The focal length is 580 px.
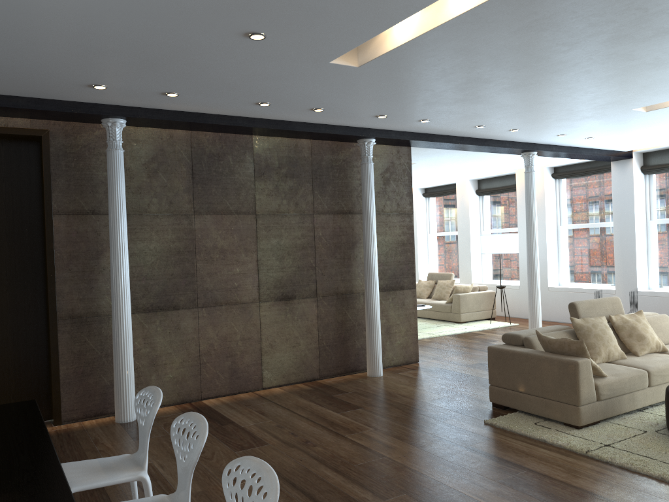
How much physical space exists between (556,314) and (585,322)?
5704 millimetres

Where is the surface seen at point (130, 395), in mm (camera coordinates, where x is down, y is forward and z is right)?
(1387, 5555, -1957)

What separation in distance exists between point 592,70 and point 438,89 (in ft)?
4.23

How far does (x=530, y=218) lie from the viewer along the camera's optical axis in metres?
8.60

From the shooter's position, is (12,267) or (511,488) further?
(12,267)

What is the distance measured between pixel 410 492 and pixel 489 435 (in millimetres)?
1313

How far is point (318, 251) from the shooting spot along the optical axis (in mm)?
7009

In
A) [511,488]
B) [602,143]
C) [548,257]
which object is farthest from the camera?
[548,257]

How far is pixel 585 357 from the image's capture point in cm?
487

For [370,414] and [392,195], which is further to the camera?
[392,195]

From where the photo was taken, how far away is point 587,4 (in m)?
3.49

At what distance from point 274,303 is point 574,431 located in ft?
11.2

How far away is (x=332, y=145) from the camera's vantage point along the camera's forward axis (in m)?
7.14

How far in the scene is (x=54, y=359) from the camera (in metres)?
5.49

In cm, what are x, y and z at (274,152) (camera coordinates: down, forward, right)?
(-114, 672, -69)

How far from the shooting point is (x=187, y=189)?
20.3ft

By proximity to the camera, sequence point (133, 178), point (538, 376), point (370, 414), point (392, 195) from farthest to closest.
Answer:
point (392, 195), point (133, 178), point (370, 414), point (538, 376)

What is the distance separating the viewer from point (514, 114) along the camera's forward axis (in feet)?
21.2

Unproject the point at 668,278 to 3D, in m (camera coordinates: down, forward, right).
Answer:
(0.46, 9.60, 5.53)

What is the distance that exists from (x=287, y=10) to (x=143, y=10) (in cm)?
83

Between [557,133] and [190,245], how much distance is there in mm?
5003

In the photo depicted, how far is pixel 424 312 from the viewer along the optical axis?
478 inches

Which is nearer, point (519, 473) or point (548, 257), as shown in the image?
point (519, 473)
